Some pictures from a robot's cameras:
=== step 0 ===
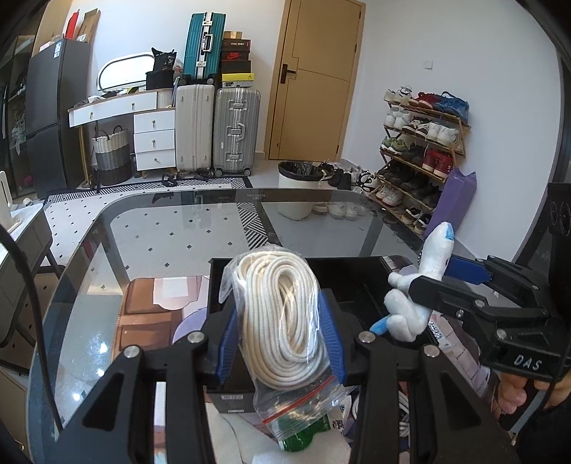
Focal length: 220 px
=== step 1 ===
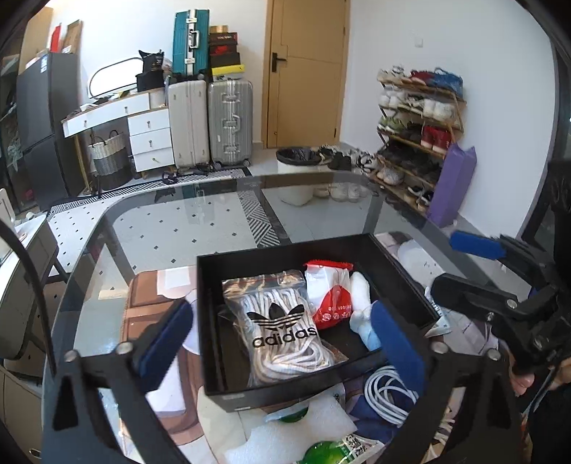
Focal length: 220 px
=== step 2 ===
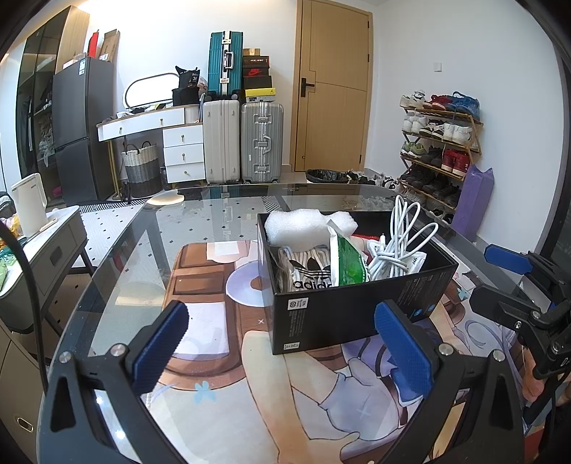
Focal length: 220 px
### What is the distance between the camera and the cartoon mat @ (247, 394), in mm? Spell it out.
One hundred thirty-one millimetres.

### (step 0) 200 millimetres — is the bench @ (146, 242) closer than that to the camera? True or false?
False.

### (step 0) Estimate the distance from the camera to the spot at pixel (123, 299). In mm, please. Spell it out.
Two hundred three millimetres.

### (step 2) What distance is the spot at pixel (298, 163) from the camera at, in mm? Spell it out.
Two thousand four hundred eighteen millimetres.

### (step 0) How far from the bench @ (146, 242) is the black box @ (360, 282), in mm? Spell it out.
Three hundred fifteen millimetres.

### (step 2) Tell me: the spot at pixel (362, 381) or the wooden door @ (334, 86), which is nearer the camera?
The spot at pixel (362, 381).

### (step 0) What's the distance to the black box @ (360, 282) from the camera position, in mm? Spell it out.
Two hundred thirty-three millimetres.

